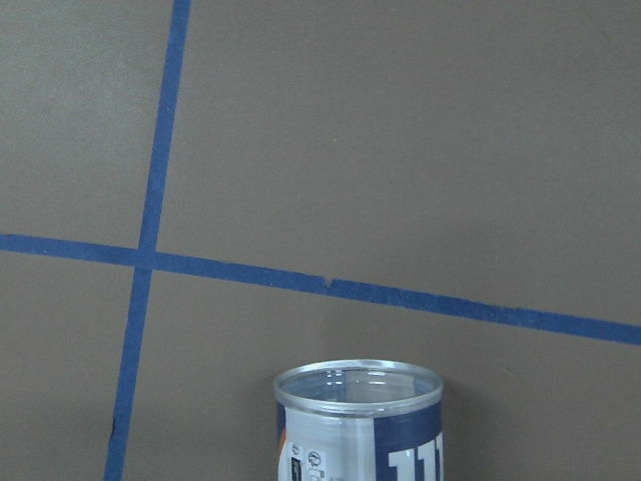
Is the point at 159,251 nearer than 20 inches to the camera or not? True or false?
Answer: True
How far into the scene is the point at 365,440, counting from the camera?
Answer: 7.0 inches
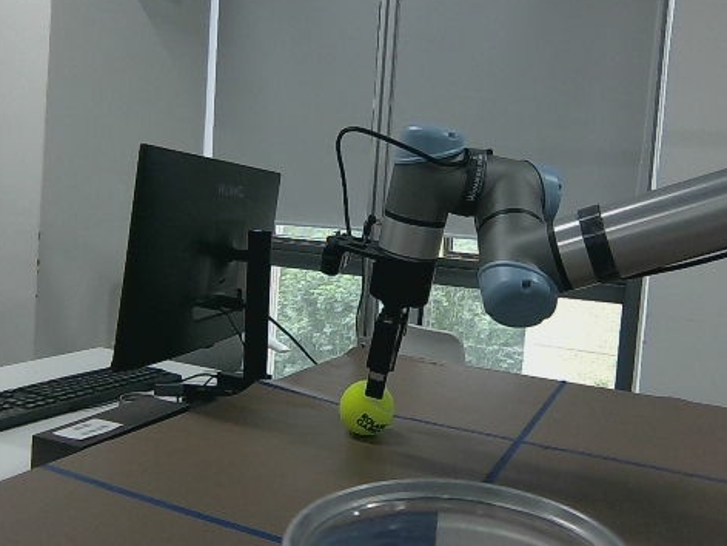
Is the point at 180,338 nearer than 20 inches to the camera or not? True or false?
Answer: False
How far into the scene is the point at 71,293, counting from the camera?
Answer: 89.7 inches
